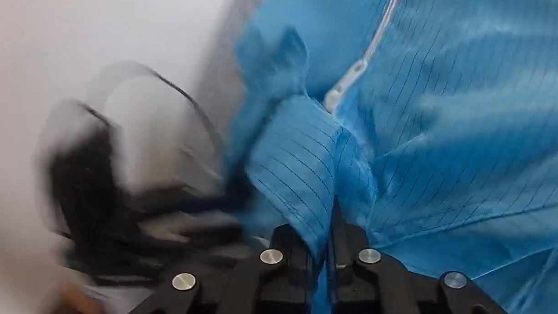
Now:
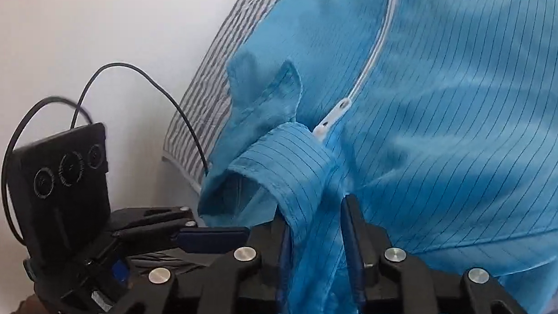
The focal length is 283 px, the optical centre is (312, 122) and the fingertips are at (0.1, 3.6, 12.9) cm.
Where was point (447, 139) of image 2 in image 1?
[482, 95]
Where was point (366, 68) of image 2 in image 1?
[380, 27]
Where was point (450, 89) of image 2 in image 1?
[478, 41]
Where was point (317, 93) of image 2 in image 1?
[330, 58]
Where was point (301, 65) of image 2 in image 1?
[310, 33]
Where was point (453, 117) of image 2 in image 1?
[486, 70]
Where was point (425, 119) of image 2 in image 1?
[453, 75]
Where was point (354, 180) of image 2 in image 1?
[375, 149]
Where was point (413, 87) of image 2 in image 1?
[436, 42]
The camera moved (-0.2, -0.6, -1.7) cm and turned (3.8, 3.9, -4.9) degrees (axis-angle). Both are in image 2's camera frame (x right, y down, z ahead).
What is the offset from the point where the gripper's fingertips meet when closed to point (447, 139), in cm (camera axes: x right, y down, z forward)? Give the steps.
In image 1: (482, 95)
Lens distortion: too large to triangulate
Depth by eye ≈ 11.6 cm
Right of the camera ≈ 6.1 cm
Down from the camera ≈ 0.8 cm
Offset = (right, down, depth) - fingertips = (6.1, 0.8, 11.6) - (0.1, 3.6, 12.9) = (6.0, -2.8, -1.3) cm
Would closing now pinch that exact spot? no
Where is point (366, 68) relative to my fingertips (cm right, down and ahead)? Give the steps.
In image 1: (380, 27)
Lens distortion: too large to triangulate
Depth by eye ≈ 17.6 cm
Right of the camera = (x - centre x) * depth / focal length = (366 - 312) * 17.6 / 283 = 3.4 cm
Down from the camera = (y - centre y) * depth / focal length = (68 - 122) * 17.6 / 283 = -3.4 cm
Offset = (right, down, depth) - fingertips = (3.4, -3.4, 17.6) - (0.1, 3.6, 12.9) = (3.3, -7.0, 4.7) cm
Would closing now pinch that exact spot? no
